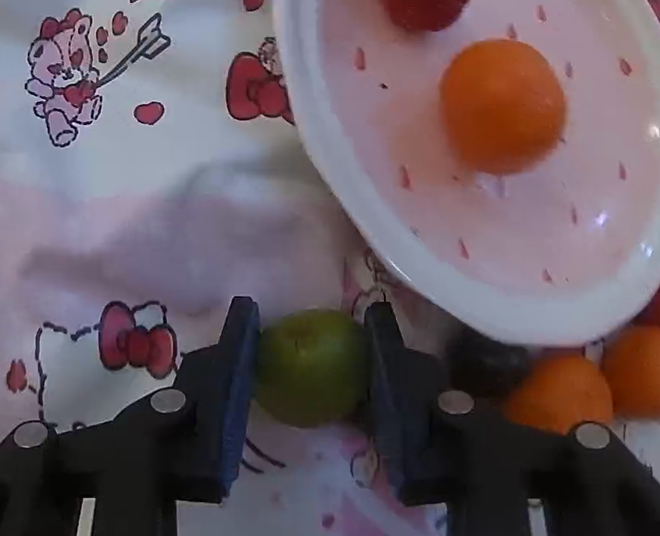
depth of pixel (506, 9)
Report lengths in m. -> 0.165 m or so.
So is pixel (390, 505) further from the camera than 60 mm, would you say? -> Yes.
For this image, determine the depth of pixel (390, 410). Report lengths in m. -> Looks like 0.087 m.
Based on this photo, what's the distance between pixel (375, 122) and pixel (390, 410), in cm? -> Approximately 9.3 cm.
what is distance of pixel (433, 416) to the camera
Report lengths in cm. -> The camera is 8.2 cm from pixel (433, 416).
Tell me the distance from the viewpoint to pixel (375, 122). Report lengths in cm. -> Looks like 14.2 cm.
